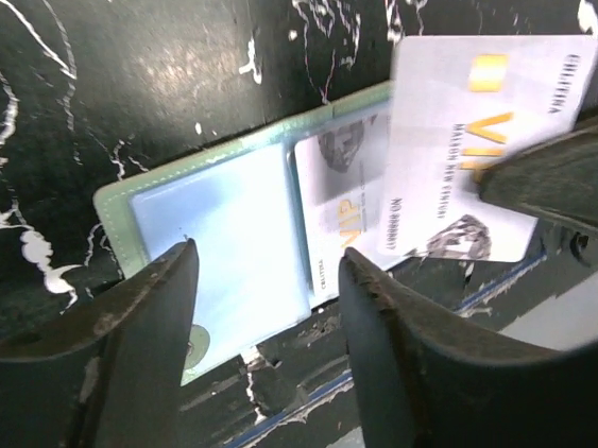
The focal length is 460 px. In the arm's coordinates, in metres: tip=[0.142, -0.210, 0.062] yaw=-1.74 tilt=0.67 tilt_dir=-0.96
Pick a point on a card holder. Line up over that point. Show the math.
Card holder: at (219, 197)
Spot straight below the gripper: (216, 206)
Error right in the picture ≈ 0.003 m
Error up in the picture ≈ 0.002 m
Picture right, in the arm's axes = (cos(yaw), sin(yaw)) = (cos(-1.74), sin(-1.74)) = (-0.168, -0.986)
Picture up, in the arm's axes = (-sin(yaw), cos(yaw)) = (0.986, -0.168)
Move = error right × picture right + error up × picture up = 0.003 × (-0.168, -0.986) + 0.002 × (0.986, -0.168) = (0.001, -0.003) m
Goal = tip + move = (0.142, -0.210) + (0.001, -0.003) = (0.143, -0.213) m
Length of the move = √(0.001² + (-0.003)²) = 0.003 m
Lined up before moving (within 0.02 m)? 0.003 < 0.02, so yes
